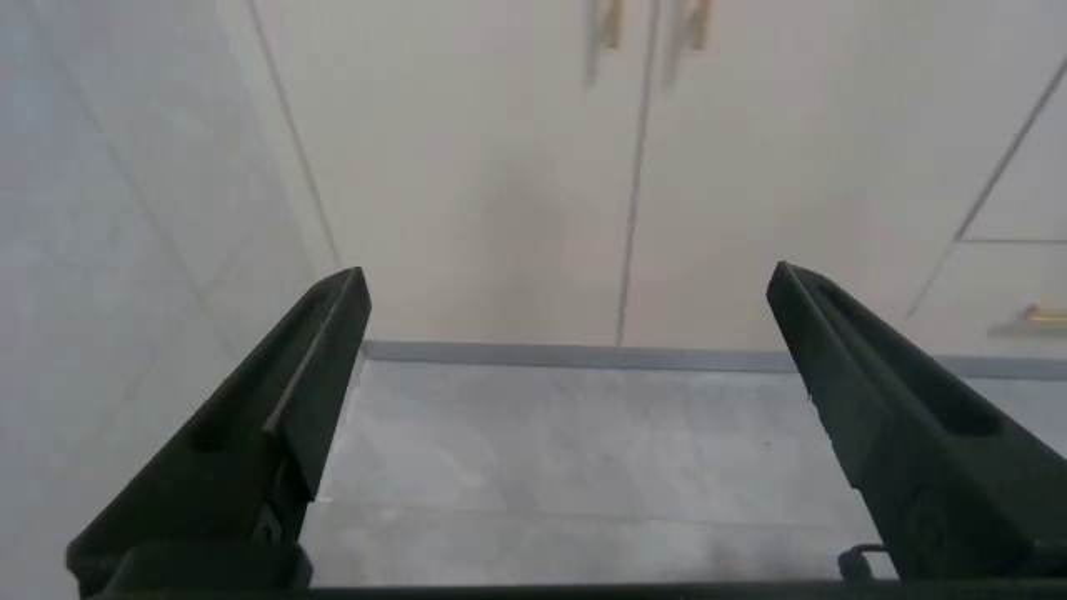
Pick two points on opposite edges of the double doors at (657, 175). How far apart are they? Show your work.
Real size ≈ 78.5 cm
Edges: (312, 175), (987, 175)
Size in pixels = 987 - 312 = 675 px
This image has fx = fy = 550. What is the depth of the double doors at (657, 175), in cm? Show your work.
Depth = focal length * real size / size in pixels = 550 * 78.5 / 675 = 64.0 cm
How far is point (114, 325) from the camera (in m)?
0.438
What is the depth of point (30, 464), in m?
0.374
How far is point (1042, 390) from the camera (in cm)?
89.9
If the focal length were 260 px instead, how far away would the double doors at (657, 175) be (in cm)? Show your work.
Depth = focal length * real size / size in pixels = 260 * 78.5 / 675 = 30.2 cm
